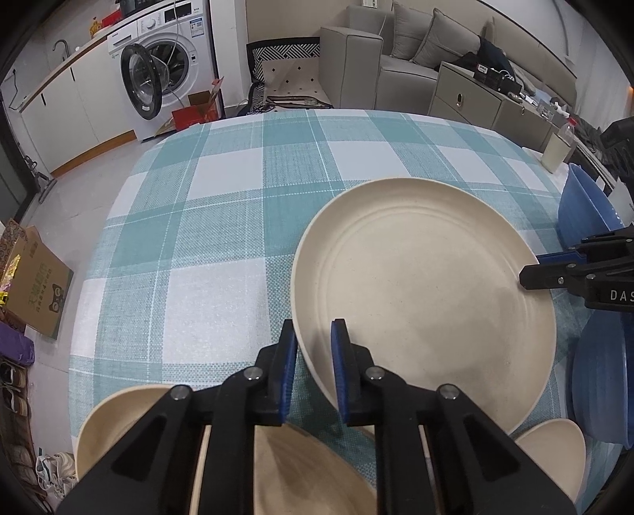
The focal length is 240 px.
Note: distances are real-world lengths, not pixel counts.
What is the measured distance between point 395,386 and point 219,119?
4.919ft

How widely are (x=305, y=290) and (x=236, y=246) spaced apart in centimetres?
7.2

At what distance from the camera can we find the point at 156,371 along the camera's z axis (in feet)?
0.400

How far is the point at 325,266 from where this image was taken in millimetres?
153

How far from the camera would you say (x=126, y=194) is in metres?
0.211

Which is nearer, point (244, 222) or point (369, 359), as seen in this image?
point (369, 359)

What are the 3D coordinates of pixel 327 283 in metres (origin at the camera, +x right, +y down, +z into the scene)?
(0.008, 0.012, 0.149)

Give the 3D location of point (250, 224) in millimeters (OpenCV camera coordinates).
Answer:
(-51, -30, 186)

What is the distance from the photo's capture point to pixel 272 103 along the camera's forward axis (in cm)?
129.6

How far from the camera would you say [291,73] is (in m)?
1.415

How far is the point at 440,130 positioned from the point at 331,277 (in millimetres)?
316

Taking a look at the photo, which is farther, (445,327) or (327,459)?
(445,327)

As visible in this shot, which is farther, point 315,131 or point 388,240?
point 315,131

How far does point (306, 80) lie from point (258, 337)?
1.972m

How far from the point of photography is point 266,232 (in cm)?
18.2

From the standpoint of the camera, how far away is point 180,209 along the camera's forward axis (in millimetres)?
196

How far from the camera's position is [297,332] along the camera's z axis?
0.360ft

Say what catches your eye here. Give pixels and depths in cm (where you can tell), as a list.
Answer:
- grey fabric sofa (400, 63): 98.7 cm
- teal-and-white checked tablecloth (246, 222): 18.7 cm
- white front-loading washing machine (167, 75)
- plate (428, 285): 15.4 cm
